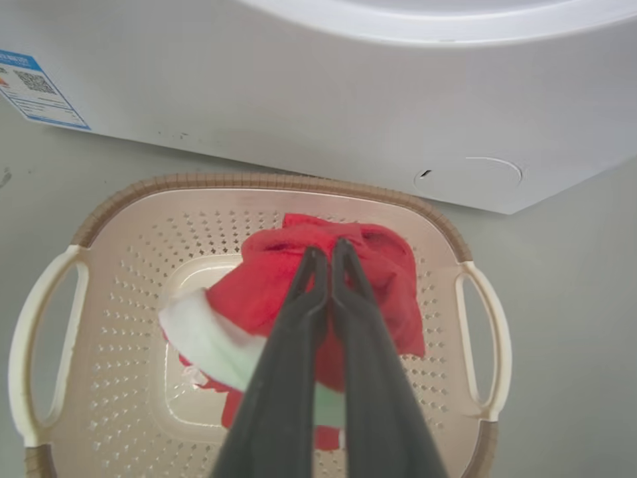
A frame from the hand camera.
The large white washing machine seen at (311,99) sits 11.0 inches from the camera.
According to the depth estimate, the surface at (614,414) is 15.5 inches from the camera.
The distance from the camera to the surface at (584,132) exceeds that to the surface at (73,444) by 2.1 inches.
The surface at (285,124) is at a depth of 12.6 inches.
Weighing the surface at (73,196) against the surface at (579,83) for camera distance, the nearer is the surface at (579,83).
